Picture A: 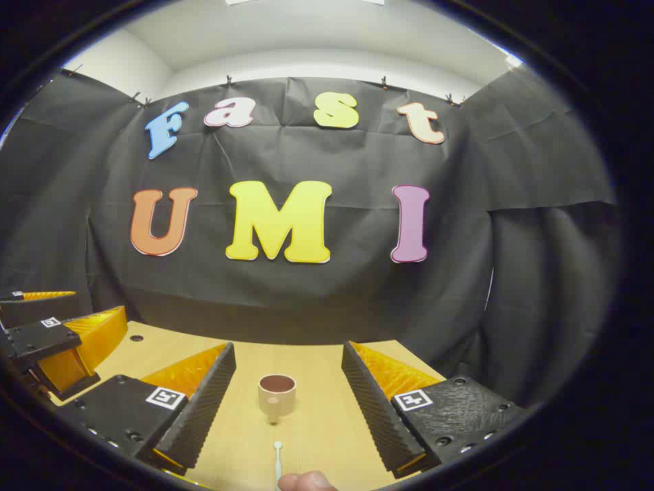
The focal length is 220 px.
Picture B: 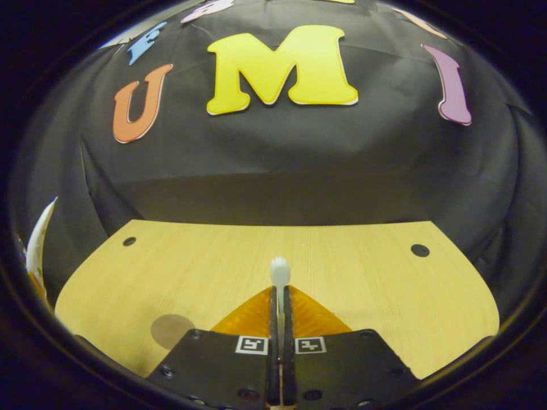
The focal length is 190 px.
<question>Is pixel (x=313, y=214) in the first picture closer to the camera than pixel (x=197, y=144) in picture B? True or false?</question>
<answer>false</answer>
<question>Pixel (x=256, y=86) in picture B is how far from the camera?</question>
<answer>approximately 34.4 cm</answer>
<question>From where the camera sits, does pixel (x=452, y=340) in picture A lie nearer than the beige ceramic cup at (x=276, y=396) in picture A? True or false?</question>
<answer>false</answer>
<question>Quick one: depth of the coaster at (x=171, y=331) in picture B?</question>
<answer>approximately 18.9 cm</answer>
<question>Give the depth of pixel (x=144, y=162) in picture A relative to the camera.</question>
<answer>approximately 68.0 cm</answer>
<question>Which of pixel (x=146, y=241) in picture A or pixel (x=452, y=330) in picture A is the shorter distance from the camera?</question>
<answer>pixel (x=146, y=241) in picture A</answer>
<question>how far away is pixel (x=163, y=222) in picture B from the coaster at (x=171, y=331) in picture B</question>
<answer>approximately 43.0 cm</answer>
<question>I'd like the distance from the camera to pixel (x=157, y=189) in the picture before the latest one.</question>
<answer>approximately 68.9 cm</answer>
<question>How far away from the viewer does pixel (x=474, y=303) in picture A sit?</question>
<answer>approximately 77.3 cm</answer>
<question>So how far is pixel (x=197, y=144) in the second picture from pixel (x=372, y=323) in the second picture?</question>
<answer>approximately 54.6 cm</answer>
